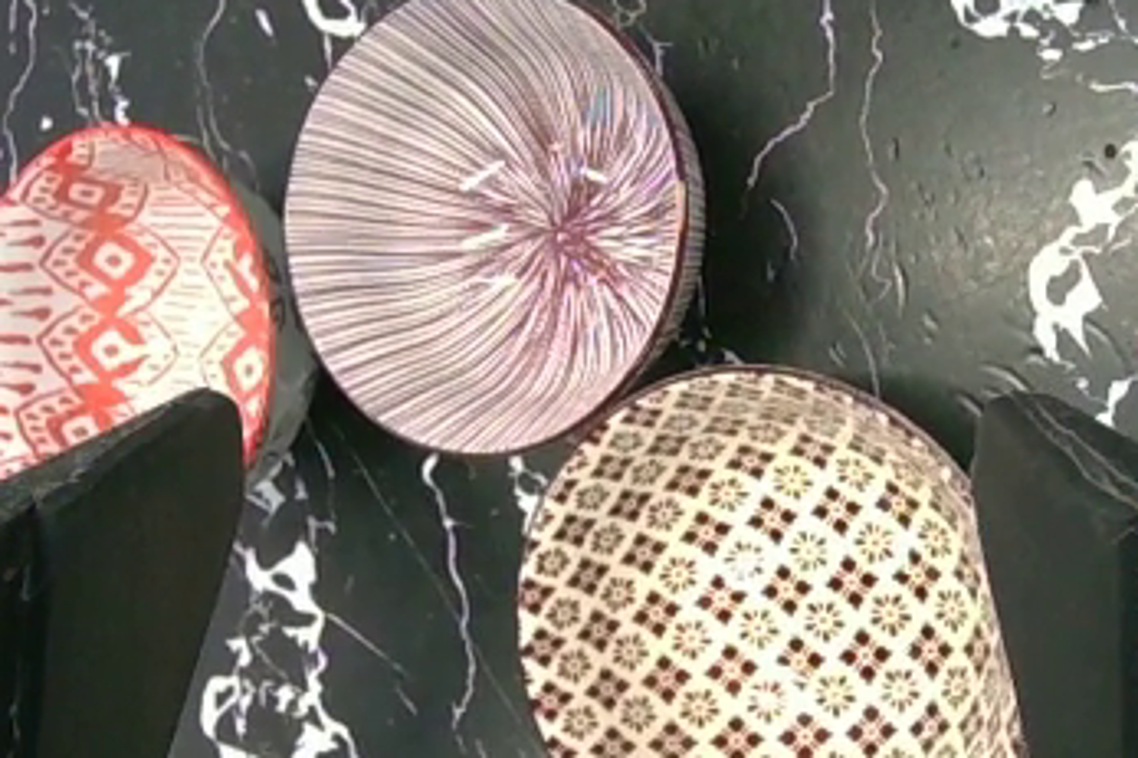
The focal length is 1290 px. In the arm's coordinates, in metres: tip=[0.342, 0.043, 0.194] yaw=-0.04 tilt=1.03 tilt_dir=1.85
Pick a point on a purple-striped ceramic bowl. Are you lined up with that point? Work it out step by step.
Purple-striped ceramic bowl: at (496, 191)
Going straight down, the gripper lands at: (897, 396)
Error right in the image ≈ -0.123 m
Error up in the image ≈ 0.053 m
Image right, in the arm's axes = (cos(yaw), sin(yaw)) = (cos(-0.04), sin(-0.04)) = (0.999, -0.040)
Image up, in the arm's axes = (-sin(yaw), cos(yaw)) = (0.040, 0.999)
Move = error right × image right + error up × image up = -0.123 × (0.999, -0.040) + 0.053 × (0.040, 0.999) = (-0.121, 0.058) m
New position = tip + move = (0.342, 0.043) + (-0.121, 0.058) = (0.221, 0.101) m
Distance to move = √((-0.121)² + 0.058²) = 0.134 m
Lined up (within 0.02 m)? 0.134 ≥ 0.02, so no
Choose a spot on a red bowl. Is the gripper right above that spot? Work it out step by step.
Red bowl: at (119, 277)
Going straight down, the gripper lands at: (897, 396)
Error right in the image ≈ -0.252 m
Error up in the image ≈ 0.033 m
Image right, in the arm's axes = (cos(yaw), sin(yaw)) = (cos(-0.04), sin(-0.04)) = (0.999, -0.040)
Image up, in the arm's axes = (-sin(yaw), cos(yaw)) = (0.040, 0.999)
Move = error right × image right + error up × image up = -0.252 × (0.999, -0.040) + 0.033 × (0.040, 0.999) = (-0.250, 0.043) m
New position = tip + move = (0.342, 0.043) + (-0.250, 0.043) = (0.092, 0.086) m
Distance to move = √((-0.250)² + 0.043²) = 0.254 m
Lined up (within 0.02 m)? 0.254 ≥ 0.02, so no
